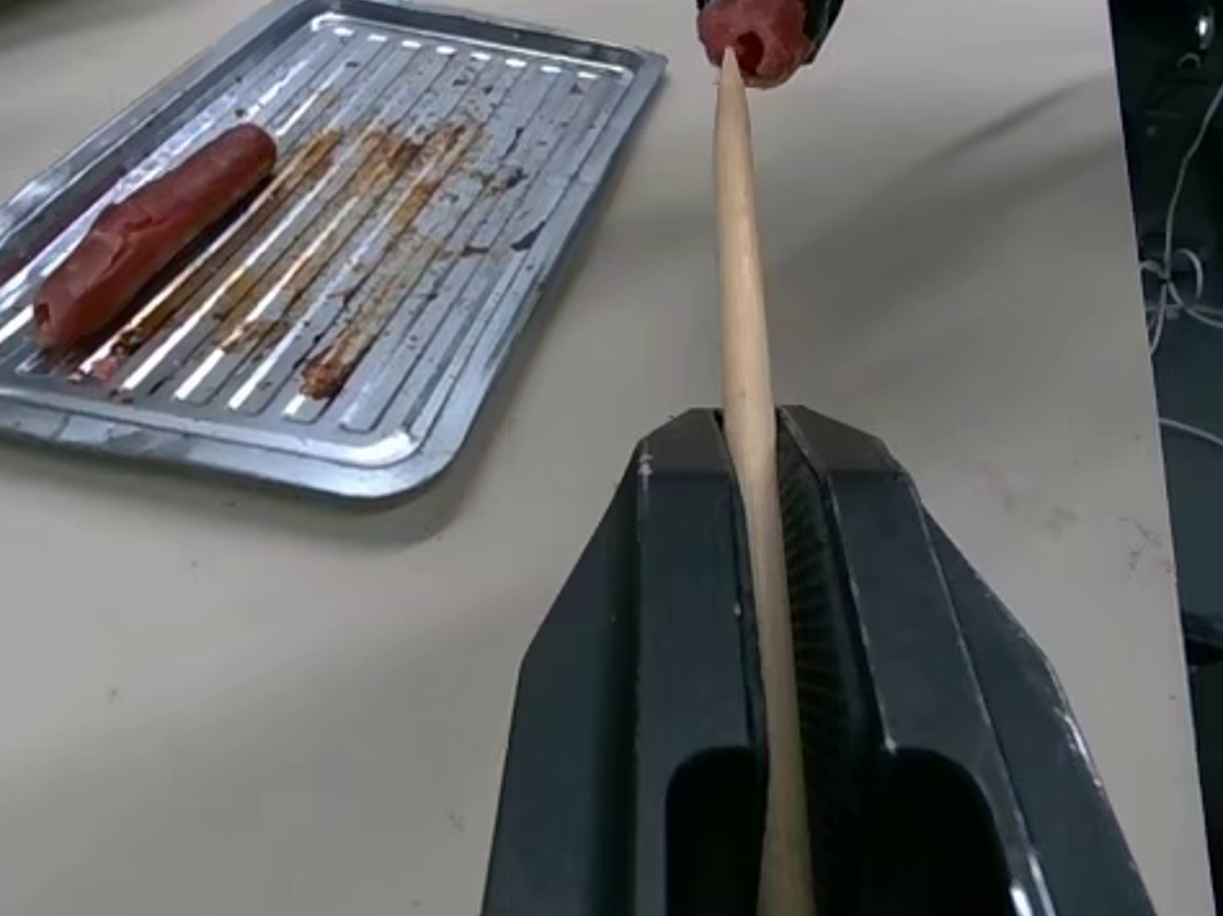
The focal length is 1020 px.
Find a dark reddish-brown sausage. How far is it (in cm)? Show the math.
Position in the image: (143, 233)
Edges: (120, 201), (171, 256)
Apparent span = √((171 − 120)² + (256 − 201)²) = 75 px
Actual span ≈ 1.8 cm
Depth = focal length × actual span / apparent span = 1020 × 1.8 / 75 = 24.5 cm
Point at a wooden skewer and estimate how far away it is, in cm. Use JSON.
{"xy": [785, 912], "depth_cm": 6.6}
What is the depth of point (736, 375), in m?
0.10
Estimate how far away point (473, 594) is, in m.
0.19
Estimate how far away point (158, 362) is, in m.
0.23
